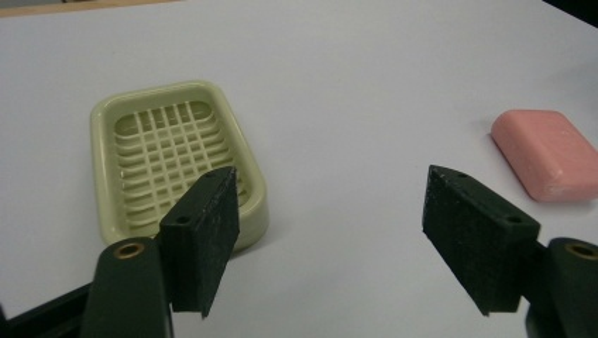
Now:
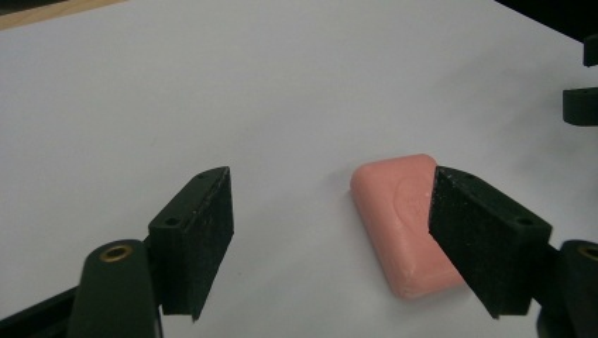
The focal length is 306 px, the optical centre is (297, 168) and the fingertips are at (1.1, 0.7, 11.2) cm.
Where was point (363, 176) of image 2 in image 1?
[510, 117]
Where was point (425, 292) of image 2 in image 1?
[567, 189]
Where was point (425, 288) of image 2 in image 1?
[568, 185]
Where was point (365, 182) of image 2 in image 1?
[513, 120]
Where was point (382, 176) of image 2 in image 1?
[526, 119]
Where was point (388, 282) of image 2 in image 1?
[526, 189]
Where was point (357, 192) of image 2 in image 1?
[504, 128]
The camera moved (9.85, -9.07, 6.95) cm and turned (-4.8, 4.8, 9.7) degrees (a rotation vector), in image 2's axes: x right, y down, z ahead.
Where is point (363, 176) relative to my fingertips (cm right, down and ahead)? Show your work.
In image 1: (510, 117)
Lens distortion: small
Without the rotation = (510, 117) rotated by (4.8, -4.8, -9.7) degrees = (465, 61)
Shift in y = 61 − 176 = -115 px
Pixels from centre = 61 − 168 = -107 px
Depth = (focal length × move down − pixels from centre × move ahead) / shift = (306 × (-9.07) − (-107) × 6.95) / (-115) = (-2775.42 − (-743.65)) / (-115) = -2031.77 / (-115) = 17.7 cm
Right of the camera = (x − centre x) × depth / focal length = (363 − 297) × 17.7 / 306 = 3.8 cm
Down from the camera = (y − centre y) × depth / focal length = (176 − 168) × 17.7 / 306 = 0.5 cm
Offset = (right, down, depth) − fingertips = (3.8, 0.5, 17.7) − (1.1, 0.7, 11.2) = (2.7, -0.2, 6.5) cm
Is that point where the fingertips would close? no
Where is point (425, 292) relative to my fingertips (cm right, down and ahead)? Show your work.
In image 1: (567, 189)
Lens distortion: small
Without the rotation = (567, 189) rotated by (4.8, -4.8, -9.7) degrees = (523, 122)
Shift in y = 122 − 292 = -170 px
Pixels from centre = 122 − 168 = -46 px
Depth = (focal length × move down − pixels from centre × move ahead) / shift = (306 × (-9.07) − (-46) × 6.95) / (-170) = (-2775.42 − (-319.7)) / (-170) = -2455.72 / (-170) = 14.4 cm
Right of the camera = (x − centre x) × depth / focal length = (425 − 297) × 14.4 / 306 = 6.0 cm
Down from the camera = (y − centre y) × depth / focal length = (292 − 168) × 14.4 / 306 = 5.8 cm
Offset = (right, down, depth) − fingertips = (6.0, 5.8, 14.4) − (1.1, 0.7, 11.2) = (4.9, 5.1, 3.2) cm
Is that point where the fingertips would close? no
